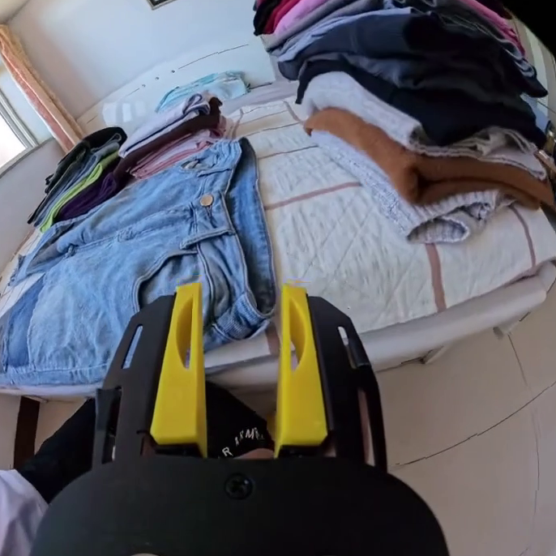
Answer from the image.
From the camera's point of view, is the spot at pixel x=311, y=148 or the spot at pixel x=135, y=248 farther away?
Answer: the spot at pixel x=311, y=148
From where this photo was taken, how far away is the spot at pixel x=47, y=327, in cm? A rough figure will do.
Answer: approx. 30 centimeters
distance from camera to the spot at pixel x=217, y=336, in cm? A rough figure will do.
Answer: approx. 24 centimeters
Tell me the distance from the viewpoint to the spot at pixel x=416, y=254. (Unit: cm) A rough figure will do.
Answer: approx. 25 centimeters
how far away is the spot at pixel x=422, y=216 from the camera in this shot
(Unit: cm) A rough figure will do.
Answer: approx. 23 centimeters
